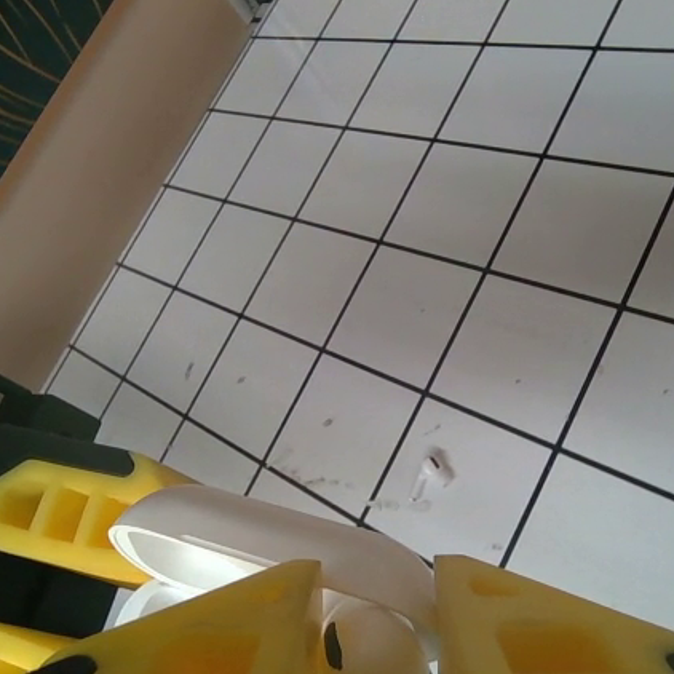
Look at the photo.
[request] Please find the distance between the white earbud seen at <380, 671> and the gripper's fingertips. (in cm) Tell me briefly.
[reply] 1.1 cm from the fingertips.
